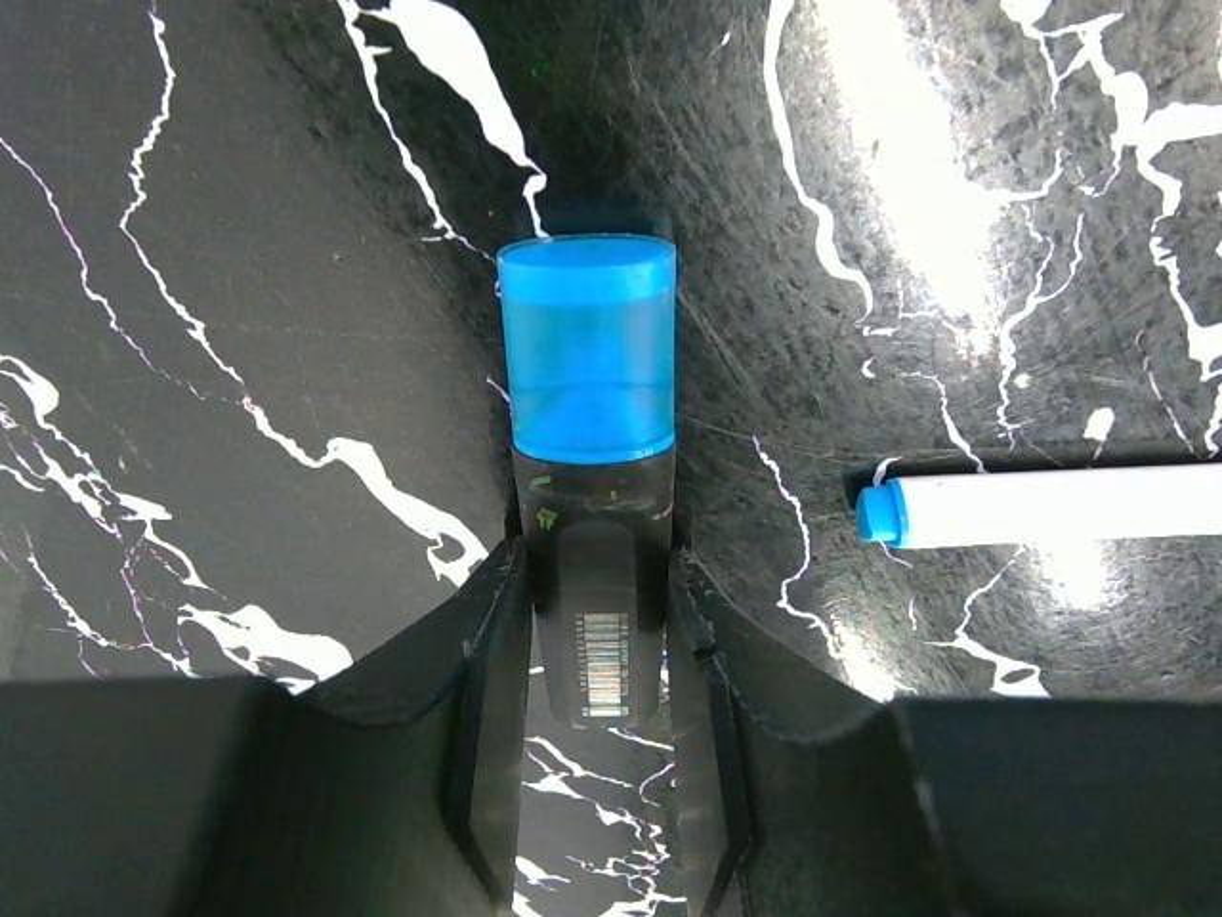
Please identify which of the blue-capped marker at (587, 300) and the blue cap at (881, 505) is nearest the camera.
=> blue-capped marker
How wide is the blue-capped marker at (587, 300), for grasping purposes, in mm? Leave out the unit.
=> 26
